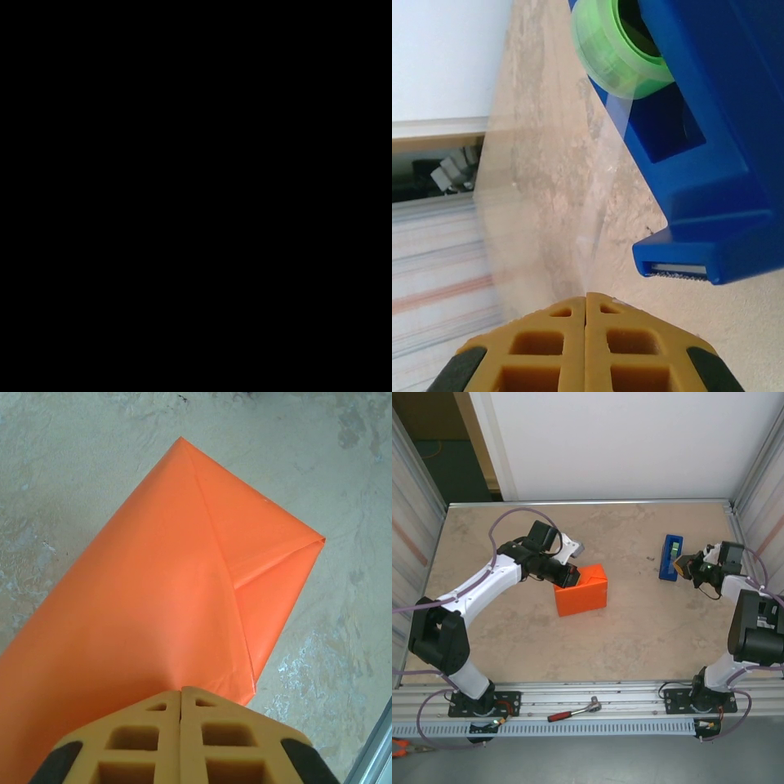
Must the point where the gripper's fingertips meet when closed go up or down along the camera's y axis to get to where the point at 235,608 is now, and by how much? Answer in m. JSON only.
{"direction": "up", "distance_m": 0.027}

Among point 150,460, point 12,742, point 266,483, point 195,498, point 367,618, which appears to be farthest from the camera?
point 367,618

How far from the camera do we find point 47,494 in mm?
226

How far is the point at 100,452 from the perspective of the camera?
0.25 meters

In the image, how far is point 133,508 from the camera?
0.330 feet

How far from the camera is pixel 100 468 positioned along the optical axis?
9.67 inches

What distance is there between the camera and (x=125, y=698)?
88 mm

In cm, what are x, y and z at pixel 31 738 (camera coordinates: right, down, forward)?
(-4.2, 3.9, 7.9)

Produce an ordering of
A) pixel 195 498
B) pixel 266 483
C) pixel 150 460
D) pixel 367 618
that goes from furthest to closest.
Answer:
pixel 367 618 > pixel 266 483 > pixel 150 460 > pixel 195 498

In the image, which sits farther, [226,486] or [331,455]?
[331,455]

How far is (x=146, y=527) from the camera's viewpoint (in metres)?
0.10

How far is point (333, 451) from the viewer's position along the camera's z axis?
1.195 ft

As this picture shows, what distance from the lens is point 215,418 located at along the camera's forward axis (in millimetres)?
299

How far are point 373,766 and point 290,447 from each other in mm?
338

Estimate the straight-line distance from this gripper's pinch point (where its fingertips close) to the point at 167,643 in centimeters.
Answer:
1.8

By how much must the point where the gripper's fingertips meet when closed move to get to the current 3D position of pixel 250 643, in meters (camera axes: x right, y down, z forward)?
(0.022, -0.016, 0.011)

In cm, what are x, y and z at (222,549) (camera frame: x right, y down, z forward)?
(0.8, -1.3, 10.4)

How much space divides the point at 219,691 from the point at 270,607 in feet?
0.11

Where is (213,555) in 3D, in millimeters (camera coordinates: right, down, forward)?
(5, -11, 102)

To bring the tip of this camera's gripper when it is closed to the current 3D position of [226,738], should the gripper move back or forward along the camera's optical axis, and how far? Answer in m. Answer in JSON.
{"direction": "back", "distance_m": 0.020}

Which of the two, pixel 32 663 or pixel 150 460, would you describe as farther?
pixel 150 460

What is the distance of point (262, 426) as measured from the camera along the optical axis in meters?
0.32

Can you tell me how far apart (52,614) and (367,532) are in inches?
14.82

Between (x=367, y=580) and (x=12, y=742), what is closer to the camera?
(x=12, y=742)

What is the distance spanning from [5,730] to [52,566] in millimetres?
163

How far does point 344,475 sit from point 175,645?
355 mm

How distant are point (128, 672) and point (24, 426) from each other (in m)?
0.22
